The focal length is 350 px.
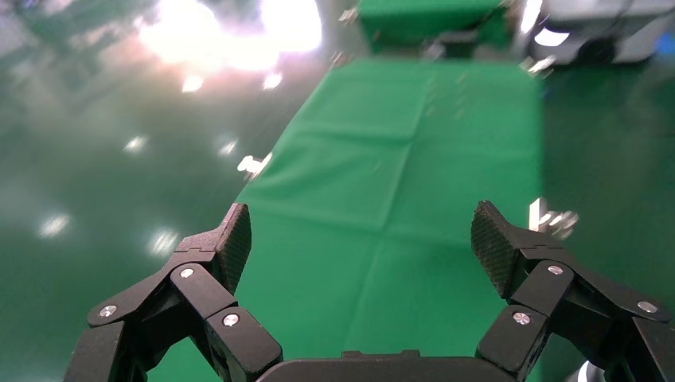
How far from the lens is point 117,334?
84mm

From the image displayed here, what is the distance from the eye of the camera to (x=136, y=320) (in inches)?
3.68

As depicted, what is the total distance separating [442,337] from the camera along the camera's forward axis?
467mm

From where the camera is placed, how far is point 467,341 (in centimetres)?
46.0

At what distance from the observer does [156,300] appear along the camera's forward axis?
0.333 ft

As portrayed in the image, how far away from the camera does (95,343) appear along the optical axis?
81 mm

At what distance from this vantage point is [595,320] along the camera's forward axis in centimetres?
9.5

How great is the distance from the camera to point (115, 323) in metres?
0.087
